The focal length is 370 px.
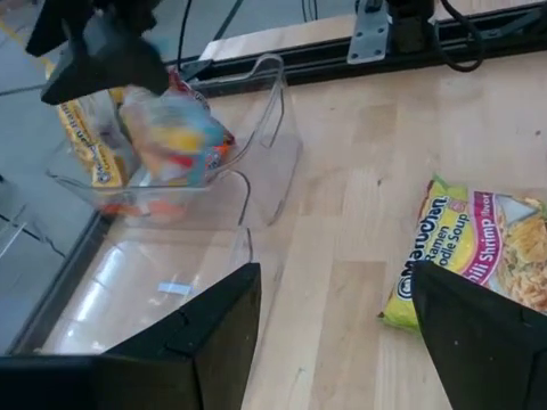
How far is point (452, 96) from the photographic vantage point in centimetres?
41.2

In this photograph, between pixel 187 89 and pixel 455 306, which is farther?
pixel 187 89

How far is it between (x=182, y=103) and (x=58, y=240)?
0.209 m

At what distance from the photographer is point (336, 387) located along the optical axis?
0.271 metres

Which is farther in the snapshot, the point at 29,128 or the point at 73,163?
the point at 29,128

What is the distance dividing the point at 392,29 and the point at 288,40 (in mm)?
199

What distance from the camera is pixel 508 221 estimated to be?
0.265 meters

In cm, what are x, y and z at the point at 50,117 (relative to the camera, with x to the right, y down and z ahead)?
(-168.3, -66.1, 290.6)

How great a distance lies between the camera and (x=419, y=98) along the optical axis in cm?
42.8

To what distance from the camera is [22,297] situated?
38.6 cm

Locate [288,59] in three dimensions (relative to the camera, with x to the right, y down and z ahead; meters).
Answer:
(0.024, -0.218, 0.556)

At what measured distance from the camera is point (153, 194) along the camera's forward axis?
1.277 feet

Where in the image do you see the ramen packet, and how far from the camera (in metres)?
[479,256], 0.257 metres

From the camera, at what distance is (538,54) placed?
403mm

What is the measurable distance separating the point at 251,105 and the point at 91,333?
1.159 ft

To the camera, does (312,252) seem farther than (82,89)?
Yes

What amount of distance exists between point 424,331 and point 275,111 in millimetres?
298

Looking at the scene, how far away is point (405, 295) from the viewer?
0.268 meters
